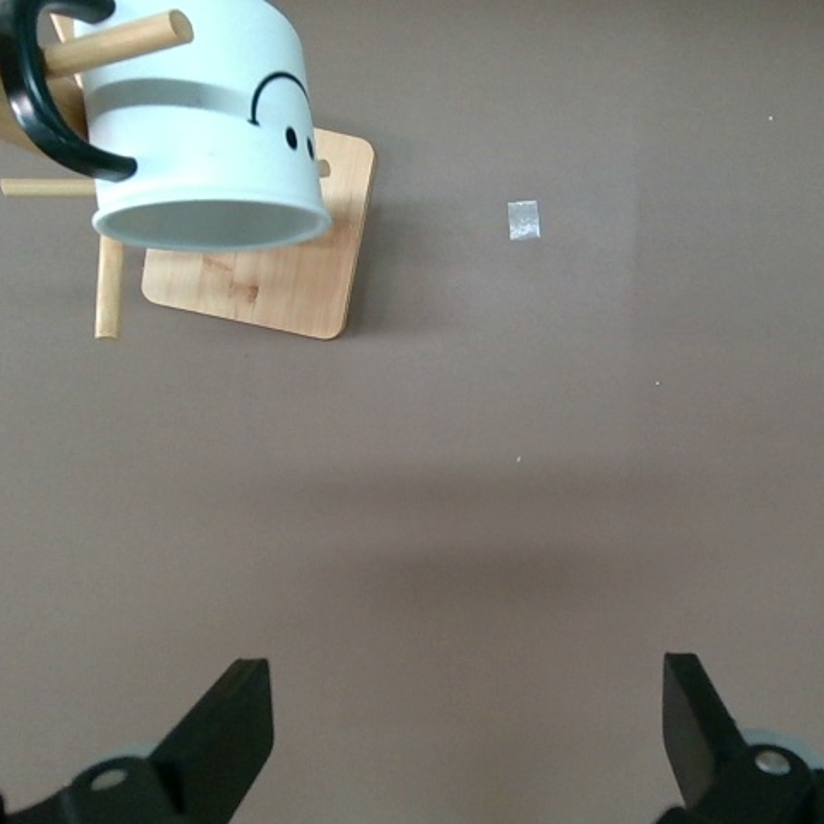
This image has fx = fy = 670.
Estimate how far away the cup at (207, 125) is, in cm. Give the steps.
True size: about 10.7 cm
Edges: (21, 125), (311, 125)
Apparent size = 311 - 21 = 290 px
Depth = focal length * true size / apparent size = 670 * 10.7 / 290 = 24.7 cm
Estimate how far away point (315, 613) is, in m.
0.574
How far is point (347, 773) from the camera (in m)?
0.593
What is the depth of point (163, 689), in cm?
57.8
